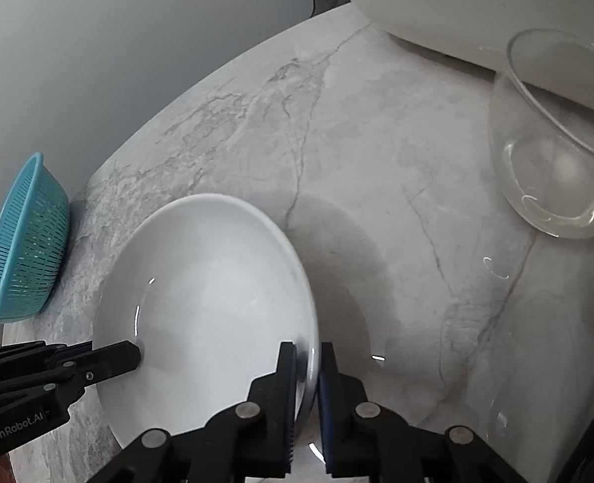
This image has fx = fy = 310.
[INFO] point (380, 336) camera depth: 139 millimeters
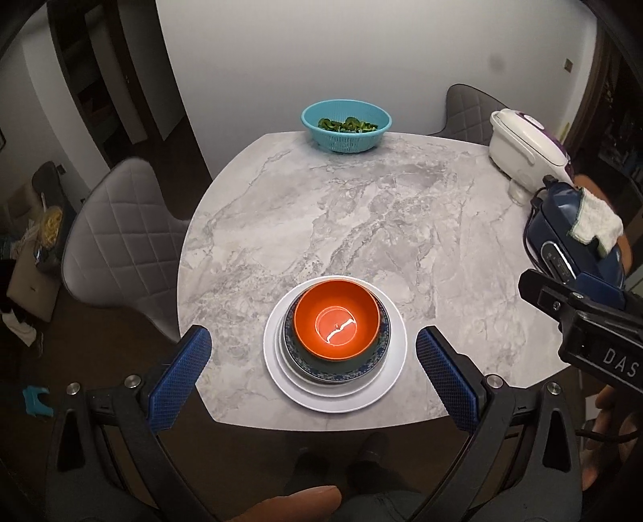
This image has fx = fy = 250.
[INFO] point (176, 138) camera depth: 2184 millimeters
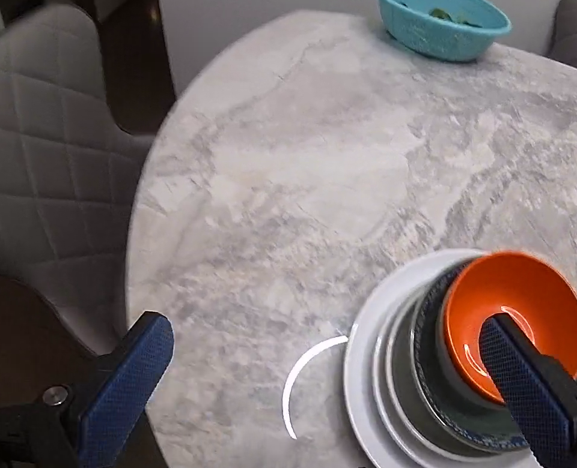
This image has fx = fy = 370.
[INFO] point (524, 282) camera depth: 206 millimeters
